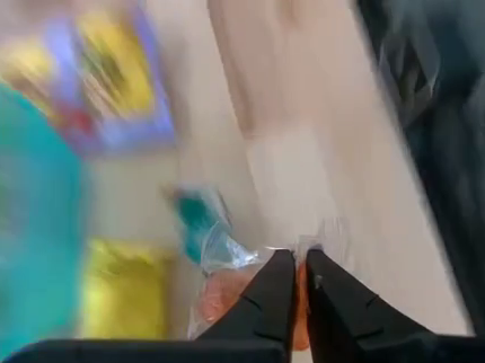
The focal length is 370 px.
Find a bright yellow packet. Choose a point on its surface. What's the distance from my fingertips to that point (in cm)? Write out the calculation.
Where the fingertips would meet: at (300, 269), depth ~ 11.0 cm
Bright yellow packet: at (126, 272), depth ~ 19.8 cm
Ahead = object depth - fingertip depth = 19.8 - 11.0 = 8.8 cm
Right of the fingertips ~ -8.6 cm
Down from the fingertips ~ 1.7 cm
Distance = sqrt(ahead**2 + right**2 + down**2) = sqrt(8.8**2 + (-8.6)**2 + 1.7**2) = 12.4 cm
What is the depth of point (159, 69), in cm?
23.8
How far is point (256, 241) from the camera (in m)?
0.217
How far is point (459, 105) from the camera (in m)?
0.184
